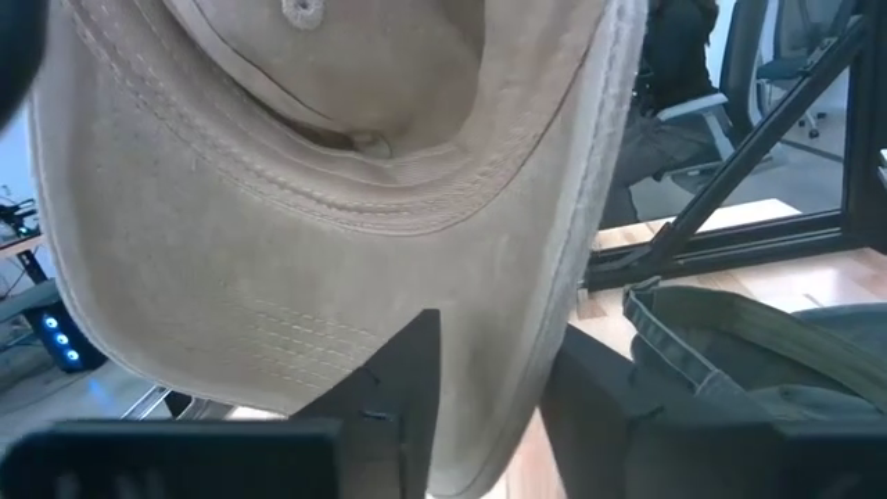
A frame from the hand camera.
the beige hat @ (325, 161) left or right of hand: Left
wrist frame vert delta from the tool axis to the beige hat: Up 1.3 inches
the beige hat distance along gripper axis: 2.0 inches
